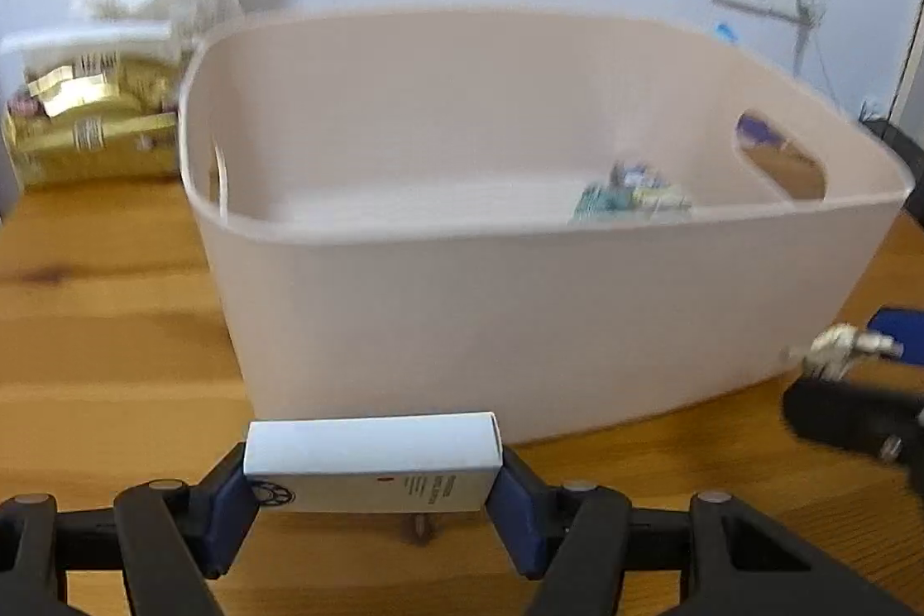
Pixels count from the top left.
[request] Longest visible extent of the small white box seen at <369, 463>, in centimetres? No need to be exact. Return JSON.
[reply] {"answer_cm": 5}
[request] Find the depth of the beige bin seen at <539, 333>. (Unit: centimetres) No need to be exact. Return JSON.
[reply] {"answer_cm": 17}
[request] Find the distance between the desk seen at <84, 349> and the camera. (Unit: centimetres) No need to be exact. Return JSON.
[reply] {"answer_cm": 27}
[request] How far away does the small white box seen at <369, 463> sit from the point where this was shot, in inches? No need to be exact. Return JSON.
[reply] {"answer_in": 5}
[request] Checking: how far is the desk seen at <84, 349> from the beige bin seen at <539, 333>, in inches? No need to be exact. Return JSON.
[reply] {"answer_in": 8}
